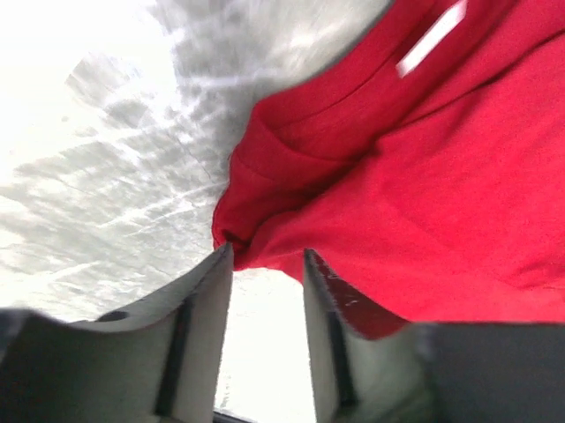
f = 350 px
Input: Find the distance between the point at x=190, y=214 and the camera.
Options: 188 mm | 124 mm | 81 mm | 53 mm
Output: 188 mm
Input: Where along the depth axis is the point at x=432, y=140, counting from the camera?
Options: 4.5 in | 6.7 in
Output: 6.7 in
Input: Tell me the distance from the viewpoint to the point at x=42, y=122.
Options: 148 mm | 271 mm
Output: 148 mm
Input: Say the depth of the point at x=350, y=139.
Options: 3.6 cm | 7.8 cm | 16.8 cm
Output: 16.8 cm
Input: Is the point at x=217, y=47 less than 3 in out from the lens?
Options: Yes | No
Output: No
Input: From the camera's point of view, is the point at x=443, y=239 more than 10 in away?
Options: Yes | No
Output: No
